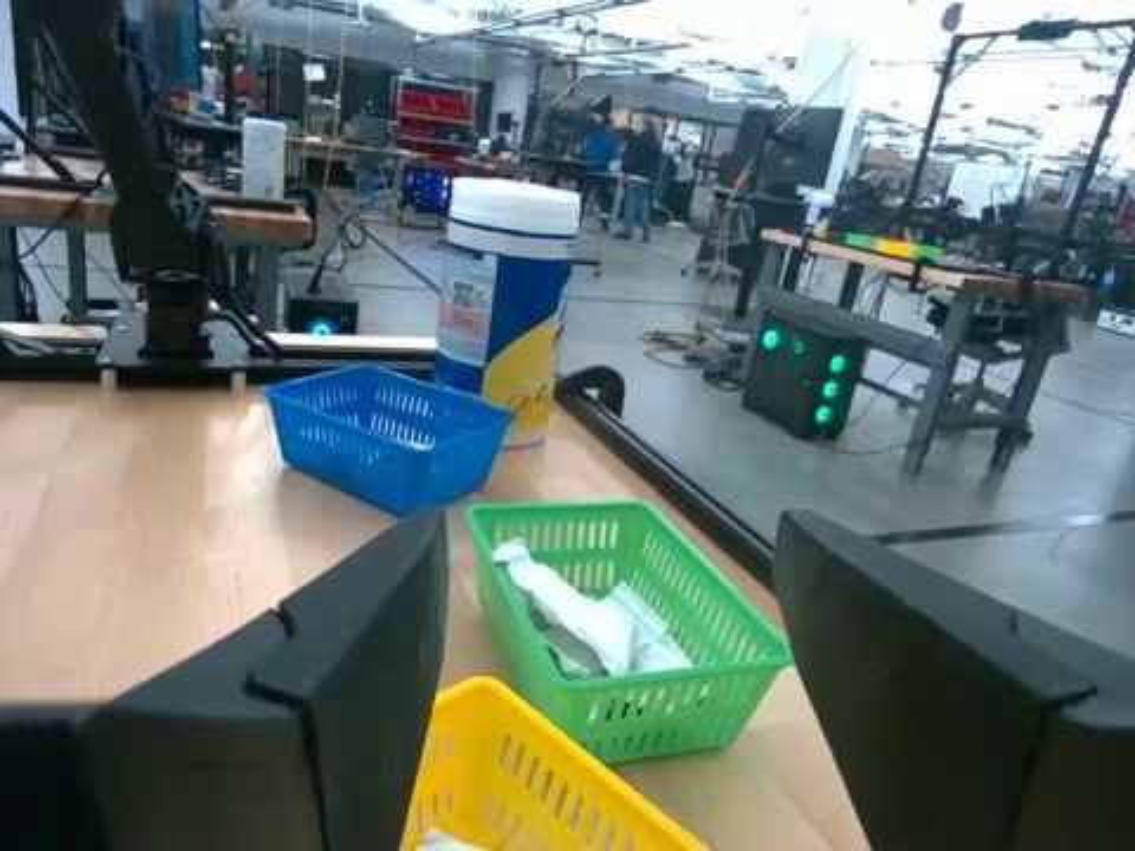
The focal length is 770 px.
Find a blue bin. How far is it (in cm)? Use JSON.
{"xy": [396, 450], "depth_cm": 51.2}
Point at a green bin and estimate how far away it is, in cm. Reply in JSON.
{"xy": [637, 717], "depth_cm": 33.6}
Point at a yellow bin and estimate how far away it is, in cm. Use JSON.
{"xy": [516, 790], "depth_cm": 27.2}
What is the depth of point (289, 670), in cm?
6.4
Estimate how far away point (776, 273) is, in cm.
338.4
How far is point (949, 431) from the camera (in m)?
3.050
